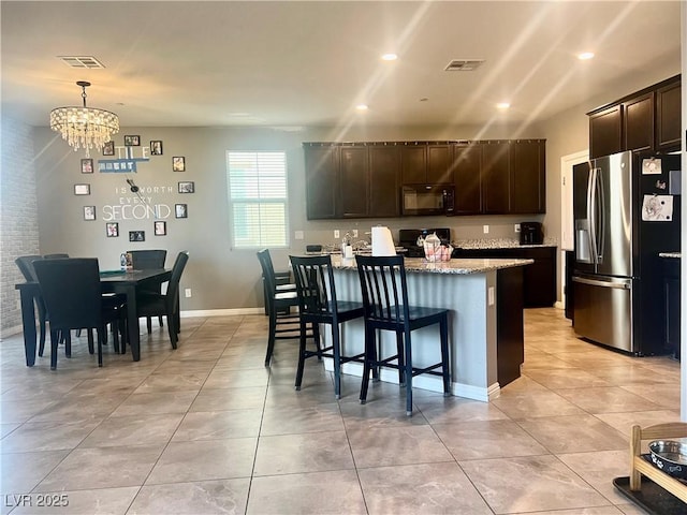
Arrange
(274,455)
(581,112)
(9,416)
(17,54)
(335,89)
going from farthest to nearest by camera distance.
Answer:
(581,112) > (335,89) > (17,54) > (9,416) > (274,455)

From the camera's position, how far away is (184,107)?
5.36 metres

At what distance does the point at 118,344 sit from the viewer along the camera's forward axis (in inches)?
180

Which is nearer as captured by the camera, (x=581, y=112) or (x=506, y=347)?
(x=506, y=347)

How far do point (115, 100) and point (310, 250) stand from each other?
9.89 feet

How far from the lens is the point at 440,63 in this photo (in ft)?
13.6

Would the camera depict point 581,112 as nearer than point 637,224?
No

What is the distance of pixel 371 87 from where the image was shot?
4785mm

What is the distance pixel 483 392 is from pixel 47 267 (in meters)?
3.71

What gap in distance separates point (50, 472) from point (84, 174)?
509cm

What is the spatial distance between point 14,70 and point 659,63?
19.8 ft

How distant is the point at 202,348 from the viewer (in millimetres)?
4660

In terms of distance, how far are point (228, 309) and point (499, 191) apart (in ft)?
14.2

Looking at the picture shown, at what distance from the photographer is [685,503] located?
174 cm

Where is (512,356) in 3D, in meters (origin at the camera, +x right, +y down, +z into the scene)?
(1.24, 0.73, 3.30)

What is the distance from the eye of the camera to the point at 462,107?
19.0 ft

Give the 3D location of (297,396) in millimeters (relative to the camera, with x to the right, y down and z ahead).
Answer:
(-324, 988, 3189)

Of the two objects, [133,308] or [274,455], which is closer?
[274,455]

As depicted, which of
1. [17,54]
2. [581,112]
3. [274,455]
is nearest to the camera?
[274,455]

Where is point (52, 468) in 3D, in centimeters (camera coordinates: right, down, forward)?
(-147, 106, 226)

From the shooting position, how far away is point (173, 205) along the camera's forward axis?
21.0 ft

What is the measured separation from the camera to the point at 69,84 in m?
4.44

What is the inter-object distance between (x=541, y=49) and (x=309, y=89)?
2.27 m
